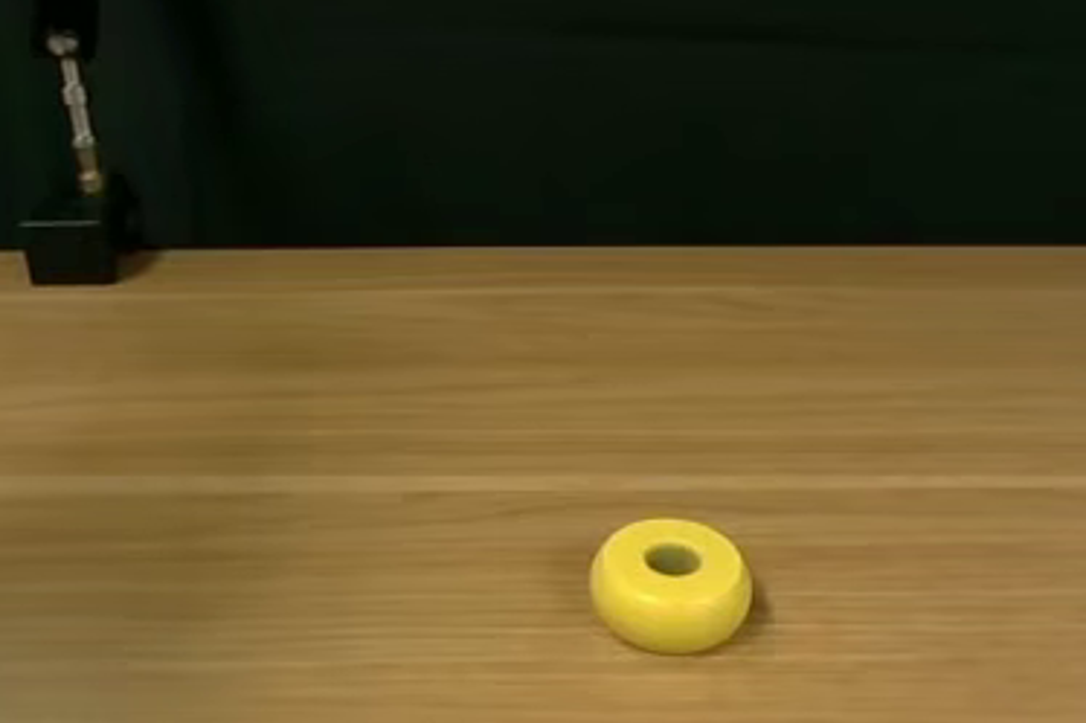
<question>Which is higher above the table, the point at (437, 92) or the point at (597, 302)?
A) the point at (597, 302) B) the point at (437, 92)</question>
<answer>B</answer>
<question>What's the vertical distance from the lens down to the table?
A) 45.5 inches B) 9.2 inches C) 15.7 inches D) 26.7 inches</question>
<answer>B</answer>
